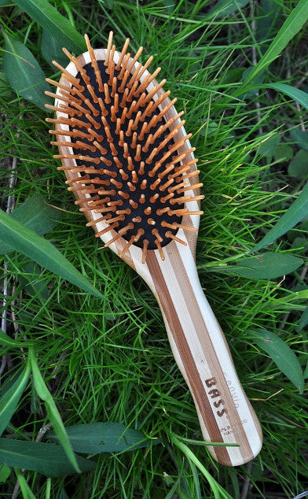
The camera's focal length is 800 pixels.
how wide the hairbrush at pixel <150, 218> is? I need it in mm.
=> 58 mm.
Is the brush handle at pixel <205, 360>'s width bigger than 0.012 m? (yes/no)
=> Yes.
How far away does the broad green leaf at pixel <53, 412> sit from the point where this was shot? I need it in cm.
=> 37 cm.
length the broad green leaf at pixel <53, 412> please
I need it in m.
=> 0.06 m.
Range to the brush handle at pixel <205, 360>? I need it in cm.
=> 44 cm.
